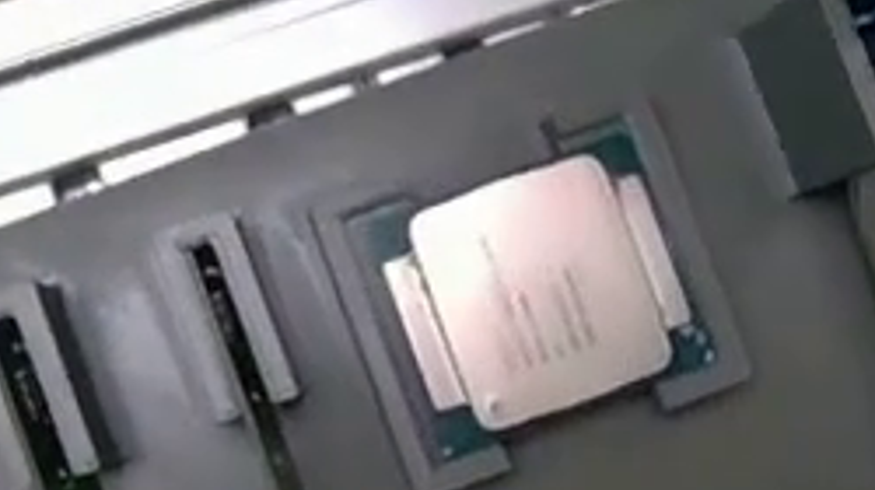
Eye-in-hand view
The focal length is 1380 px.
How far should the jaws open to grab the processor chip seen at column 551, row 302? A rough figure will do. 38 mm
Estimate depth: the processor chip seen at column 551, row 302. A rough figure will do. 246 mm
